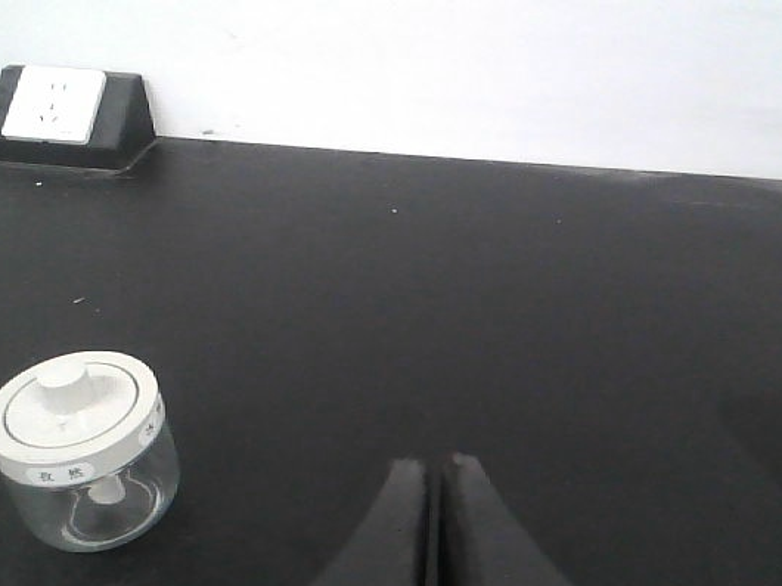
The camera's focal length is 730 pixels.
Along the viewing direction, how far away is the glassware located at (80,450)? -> Somewhere near 33.6 cm.
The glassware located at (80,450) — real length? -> Around 10.4 cm long.
